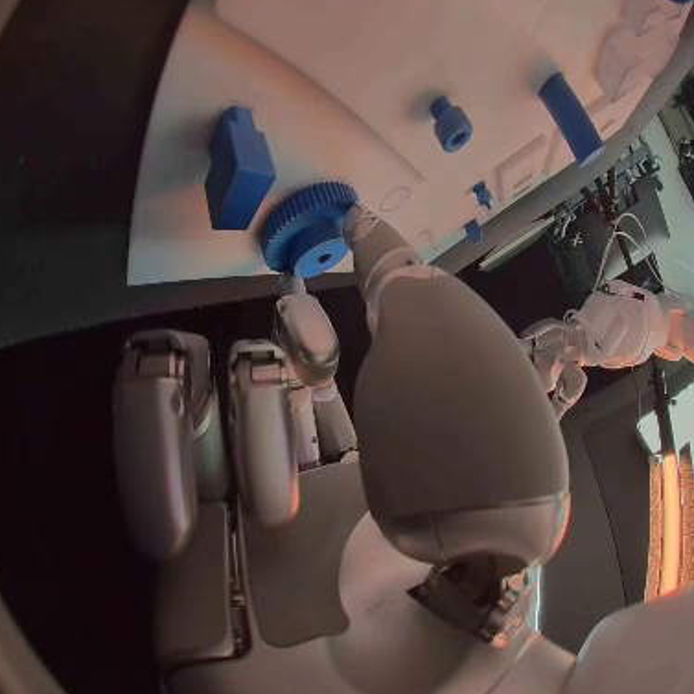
> how far between pixel [474, 148] and pixel [291, 142]
Measure in centimetres.
approximately 11.2cm
> camera to the gear located at [310, 227] distance pls
Measure in centimetres.
approximately 11.6cm
> Estimate the real-world distance between the blue block located at [238, 162] and the gear located at [310, 227]. Measure in centimetres.
approximately 6.5cm
> Checking: how far is the blue block located at [238, 162] from my camera right now? Measure in centimetres.
approximately 5.2cm
> Please report the distance between the lens and pixel [459, 161]. Measure in centimetres.
approximately 12.9cm
> What is the distance between the camera and pixel [278, 126]? Measure in centimetres.
approximately 6.8cm
